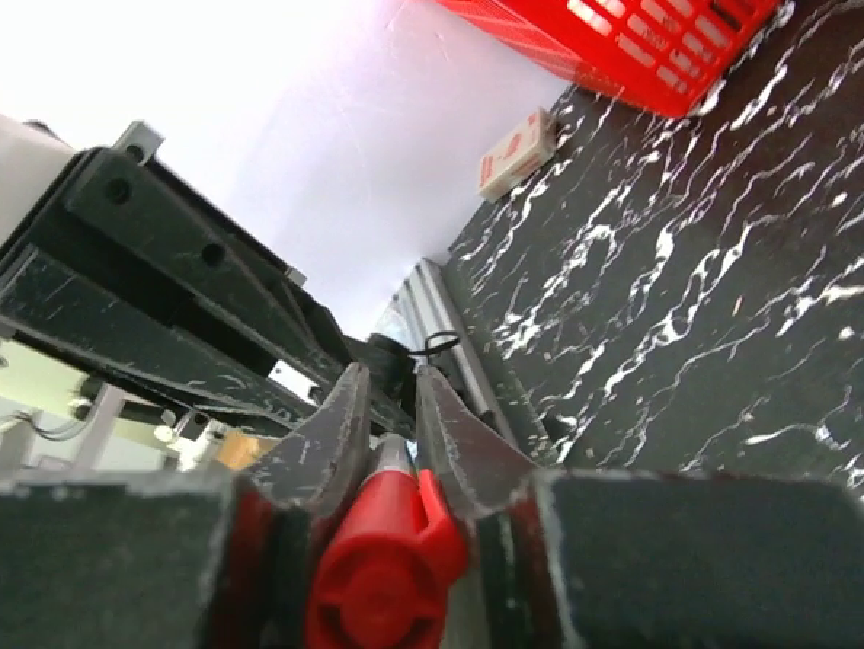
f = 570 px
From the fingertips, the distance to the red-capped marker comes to 3 inches.
